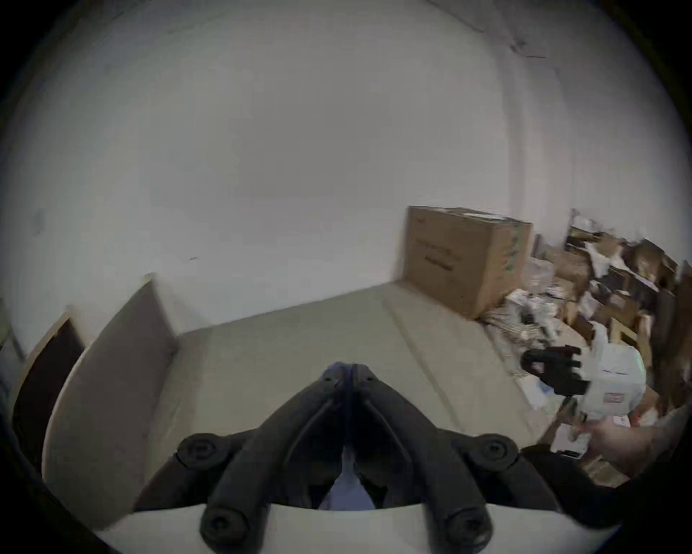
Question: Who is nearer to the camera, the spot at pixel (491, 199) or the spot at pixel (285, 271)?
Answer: The spot at pixel (285, 271)

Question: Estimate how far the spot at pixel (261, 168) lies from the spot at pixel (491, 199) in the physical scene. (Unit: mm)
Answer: Roughly 1849 mm

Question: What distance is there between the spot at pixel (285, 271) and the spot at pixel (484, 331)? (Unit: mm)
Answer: Roughly 1064 mm

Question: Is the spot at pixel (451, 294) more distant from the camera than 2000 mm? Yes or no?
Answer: No

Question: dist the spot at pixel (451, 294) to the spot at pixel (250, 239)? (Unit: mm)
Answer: Roughly 1080 mm

